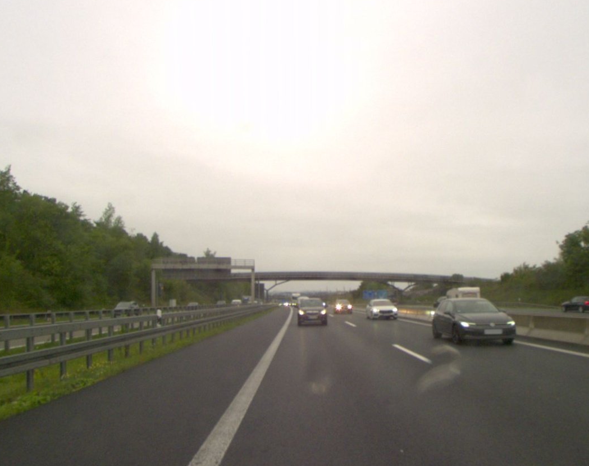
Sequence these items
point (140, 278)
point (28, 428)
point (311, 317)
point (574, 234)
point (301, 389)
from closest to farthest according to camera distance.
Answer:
point (28, 428) < point (301, 389) < point (311, 317) < point (574, 234) < point (140, 278)

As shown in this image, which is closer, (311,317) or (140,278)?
(311,317)

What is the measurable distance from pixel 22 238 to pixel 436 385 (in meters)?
56.6

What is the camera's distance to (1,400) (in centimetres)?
949

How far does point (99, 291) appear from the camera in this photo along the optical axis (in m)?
67.7

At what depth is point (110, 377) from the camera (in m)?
11.4

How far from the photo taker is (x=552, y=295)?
62411 mm

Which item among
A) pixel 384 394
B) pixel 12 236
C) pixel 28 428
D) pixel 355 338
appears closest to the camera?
pixel 28 428

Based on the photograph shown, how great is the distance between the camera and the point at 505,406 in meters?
7.28

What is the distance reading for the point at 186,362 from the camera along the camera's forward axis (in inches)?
540

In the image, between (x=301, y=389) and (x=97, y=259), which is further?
(x=97, y=259)

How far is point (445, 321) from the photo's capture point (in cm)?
1707

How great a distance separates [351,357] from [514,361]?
4105 millimetres

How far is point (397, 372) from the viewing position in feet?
35.5

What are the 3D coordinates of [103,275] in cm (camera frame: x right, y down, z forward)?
(-2514, 593, 6749)

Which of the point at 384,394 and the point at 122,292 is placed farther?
the point at 122,292

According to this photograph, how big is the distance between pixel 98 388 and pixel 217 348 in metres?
7.37

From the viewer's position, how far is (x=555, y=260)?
67442 mm

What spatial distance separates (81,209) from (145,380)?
6154 centimetres

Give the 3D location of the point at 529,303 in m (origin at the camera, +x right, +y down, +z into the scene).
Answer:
(27.97, 8.58, 59.96)

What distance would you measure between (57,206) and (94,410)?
5586 cm

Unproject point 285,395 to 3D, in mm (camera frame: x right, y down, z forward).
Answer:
(-162, 2860, 8653)

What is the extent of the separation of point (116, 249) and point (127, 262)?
5180mm
